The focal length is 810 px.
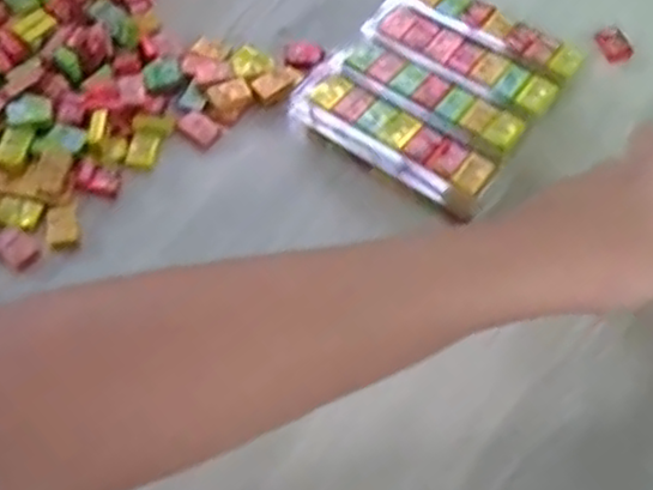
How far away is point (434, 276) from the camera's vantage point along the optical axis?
0.347m

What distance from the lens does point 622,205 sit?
386mm

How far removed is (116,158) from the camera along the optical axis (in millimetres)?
515

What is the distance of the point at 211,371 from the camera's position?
33.4cm

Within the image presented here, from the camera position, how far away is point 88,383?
32.0 centimetres

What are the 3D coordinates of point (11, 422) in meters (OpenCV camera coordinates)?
(-0.120, 0.067, 0.311)

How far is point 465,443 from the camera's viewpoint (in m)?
0.417

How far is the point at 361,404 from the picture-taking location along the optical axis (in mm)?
424

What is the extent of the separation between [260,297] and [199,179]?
0.202 metres

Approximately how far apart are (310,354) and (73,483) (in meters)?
0.107

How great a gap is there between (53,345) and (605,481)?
10.80 inches

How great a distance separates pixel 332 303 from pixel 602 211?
0.456 feet

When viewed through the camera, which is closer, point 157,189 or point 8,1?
point 157,189

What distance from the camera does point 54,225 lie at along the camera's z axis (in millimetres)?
484

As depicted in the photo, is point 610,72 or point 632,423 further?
point 610,72

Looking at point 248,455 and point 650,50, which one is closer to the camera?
point 248,455

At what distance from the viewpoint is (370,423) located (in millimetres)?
420

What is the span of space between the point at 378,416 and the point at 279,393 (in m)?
0.091

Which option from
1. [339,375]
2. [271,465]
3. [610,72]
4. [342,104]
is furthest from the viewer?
[610,72]

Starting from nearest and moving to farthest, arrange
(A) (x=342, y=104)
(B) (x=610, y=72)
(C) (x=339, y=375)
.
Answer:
(C) (x=339, y=375)
(A) (x=342, y=104)
(B) (x=610, y=72)

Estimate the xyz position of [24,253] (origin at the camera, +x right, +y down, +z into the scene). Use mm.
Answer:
(-175, 5, 472)

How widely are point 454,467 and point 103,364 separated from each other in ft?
0.616

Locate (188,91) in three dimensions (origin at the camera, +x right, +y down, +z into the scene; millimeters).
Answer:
(-92, -103, 543)
